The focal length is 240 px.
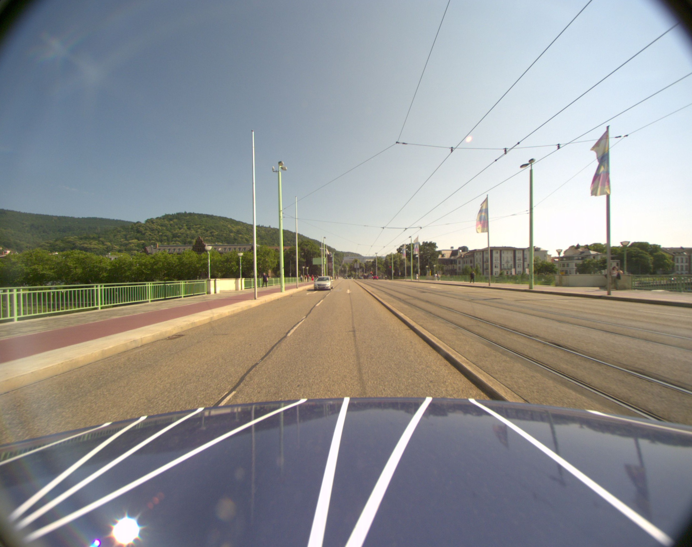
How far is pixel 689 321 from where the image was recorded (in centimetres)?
813

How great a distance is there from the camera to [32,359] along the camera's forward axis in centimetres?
468

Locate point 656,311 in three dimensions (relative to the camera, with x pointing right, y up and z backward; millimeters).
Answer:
(13081, -1493, -10297)

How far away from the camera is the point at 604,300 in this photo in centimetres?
1399

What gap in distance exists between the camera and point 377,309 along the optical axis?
37.3 ft

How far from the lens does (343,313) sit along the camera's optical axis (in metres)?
10.1

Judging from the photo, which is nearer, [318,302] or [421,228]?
[318,302]

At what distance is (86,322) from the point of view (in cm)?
815

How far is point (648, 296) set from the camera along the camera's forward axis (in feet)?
47.0

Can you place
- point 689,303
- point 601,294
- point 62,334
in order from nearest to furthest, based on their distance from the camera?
point 62,334, point 689,303, point 601,294

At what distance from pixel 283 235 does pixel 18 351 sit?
16.2m

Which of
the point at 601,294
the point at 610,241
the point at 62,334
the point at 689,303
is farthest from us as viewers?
the point at 601,294

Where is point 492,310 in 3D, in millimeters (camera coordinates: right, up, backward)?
(5889, -1405, -9883)

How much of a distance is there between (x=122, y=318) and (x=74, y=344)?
12.1 ft

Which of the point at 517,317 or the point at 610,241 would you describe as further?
the point at 610,241

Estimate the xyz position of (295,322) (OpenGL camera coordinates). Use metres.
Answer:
(-1.87, -1.65, -8.76)

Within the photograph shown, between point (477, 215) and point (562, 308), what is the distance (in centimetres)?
1772

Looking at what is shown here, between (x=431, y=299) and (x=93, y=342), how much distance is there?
13.9 metres

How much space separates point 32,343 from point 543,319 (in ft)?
46.5

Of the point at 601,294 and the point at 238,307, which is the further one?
the point at 601,294

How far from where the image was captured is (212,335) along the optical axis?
23.5ft

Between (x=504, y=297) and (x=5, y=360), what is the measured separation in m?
20.4

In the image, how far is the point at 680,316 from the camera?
9.00 metres
